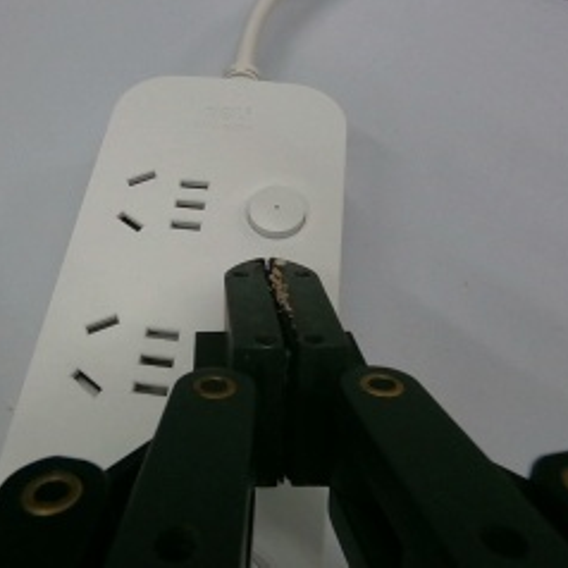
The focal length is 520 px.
What's the minimum gripper opening that fits around the round button? Tell me briefly.

About 1.4cm, judging by the image.

How far away does the round button sit from the point where this was shot? Tell me briefly.

Roughly 12.9cm from the viewpoint.

Where along the depth axis is the power strip, counting from the camera? Tell me briefly.

Estimated at 13.4cm.

